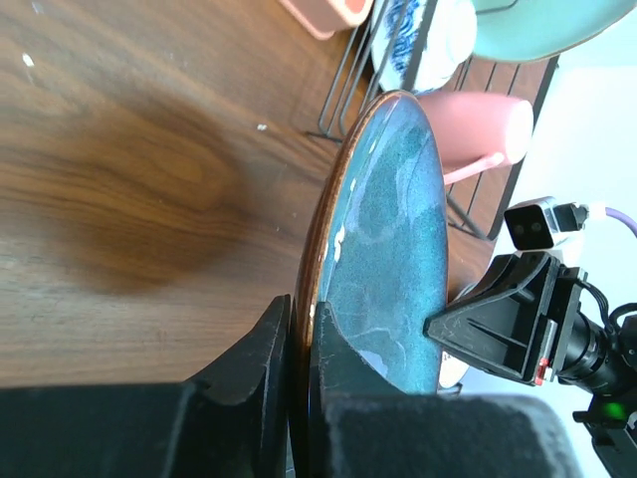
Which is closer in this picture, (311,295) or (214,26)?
(311,295)

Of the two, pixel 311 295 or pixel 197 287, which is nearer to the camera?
pixel 311 295

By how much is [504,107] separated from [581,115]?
2.000 ft

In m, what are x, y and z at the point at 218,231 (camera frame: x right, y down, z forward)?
(-0.082, -0.008, 0.300)

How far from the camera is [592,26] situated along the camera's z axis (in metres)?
0.353

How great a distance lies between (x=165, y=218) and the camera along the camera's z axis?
0.872ft

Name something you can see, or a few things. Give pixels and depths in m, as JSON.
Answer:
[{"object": "plate", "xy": [388, 250], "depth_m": 0.214}]

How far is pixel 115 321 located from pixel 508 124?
14.37 inches

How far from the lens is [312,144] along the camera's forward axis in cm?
34.9

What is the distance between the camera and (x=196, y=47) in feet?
0.830

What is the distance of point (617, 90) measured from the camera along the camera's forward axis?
784 mm

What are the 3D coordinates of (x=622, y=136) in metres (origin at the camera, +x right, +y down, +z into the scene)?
(0.591, -0.209, 0.761)

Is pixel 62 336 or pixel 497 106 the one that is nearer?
pixel 62 336

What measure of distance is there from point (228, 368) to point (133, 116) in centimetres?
20.9

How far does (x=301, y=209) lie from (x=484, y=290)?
0.561 ft

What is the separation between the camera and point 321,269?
10.7 cm

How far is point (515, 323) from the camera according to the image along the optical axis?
11.38 inches

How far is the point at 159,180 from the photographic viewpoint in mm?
257
